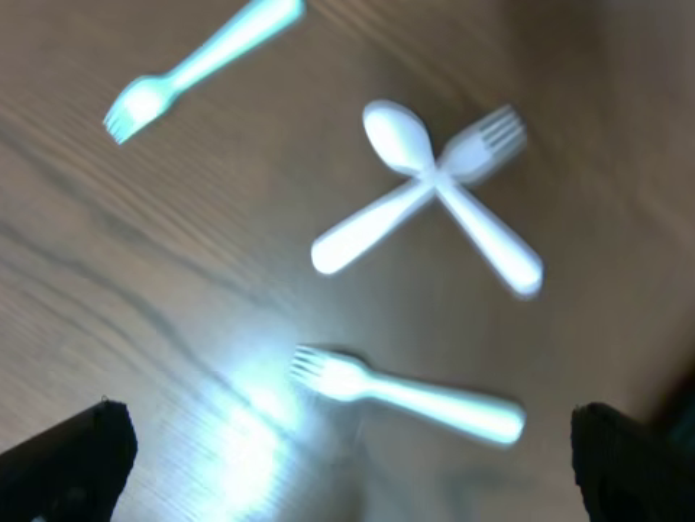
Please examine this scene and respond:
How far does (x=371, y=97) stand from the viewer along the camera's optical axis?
31.7 centimetres

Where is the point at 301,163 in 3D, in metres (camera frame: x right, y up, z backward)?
(-0.031, 0.066, -0.319)

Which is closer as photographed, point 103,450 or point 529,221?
point 103,450

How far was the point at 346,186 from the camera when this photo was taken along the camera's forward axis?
0.318 m

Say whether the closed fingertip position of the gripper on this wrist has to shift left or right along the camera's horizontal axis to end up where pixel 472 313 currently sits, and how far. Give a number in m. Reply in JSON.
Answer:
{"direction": "right", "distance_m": 0.086}

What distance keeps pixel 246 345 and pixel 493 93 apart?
0.238 metres

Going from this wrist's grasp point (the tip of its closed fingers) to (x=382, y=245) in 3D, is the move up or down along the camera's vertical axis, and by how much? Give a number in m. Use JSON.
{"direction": "up", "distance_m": 0.044}

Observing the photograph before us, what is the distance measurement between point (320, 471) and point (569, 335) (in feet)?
0.633

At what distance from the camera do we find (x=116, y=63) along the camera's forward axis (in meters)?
0.323

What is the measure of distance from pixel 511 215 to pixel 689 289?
12.8cm

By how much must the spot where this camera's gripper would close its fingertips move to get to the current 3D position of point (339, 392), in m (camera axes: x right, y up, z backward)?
(-0.004, -0.055, -0.226)

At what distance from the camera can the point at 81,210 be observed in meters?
0.327

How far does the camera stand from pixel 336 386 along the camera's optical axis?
0.320 m

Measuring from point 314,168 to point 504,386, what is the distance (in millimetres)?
195

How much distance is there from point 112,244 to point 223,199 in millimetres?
85

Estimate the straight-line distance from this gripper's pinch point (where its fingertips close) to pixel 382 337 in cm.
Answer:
22.7

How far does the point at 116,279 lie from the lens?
12.87 inches

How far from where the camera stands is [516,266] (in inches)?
12.35

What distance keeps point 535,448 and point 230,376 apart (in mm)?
213

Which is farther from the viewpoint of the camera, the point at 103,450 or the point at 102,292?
the point at 102,292

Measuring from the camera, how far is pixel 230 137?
1.053ft

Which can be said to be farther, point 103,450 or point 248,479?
point 248,479

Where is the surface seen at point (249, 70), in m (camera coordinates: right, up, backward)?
(-0.067, 0.130, -0.320)

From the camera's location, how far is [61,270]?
0.329m

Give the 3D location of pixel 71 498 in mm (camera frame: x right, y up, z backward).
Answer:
(-49, -42, -82)
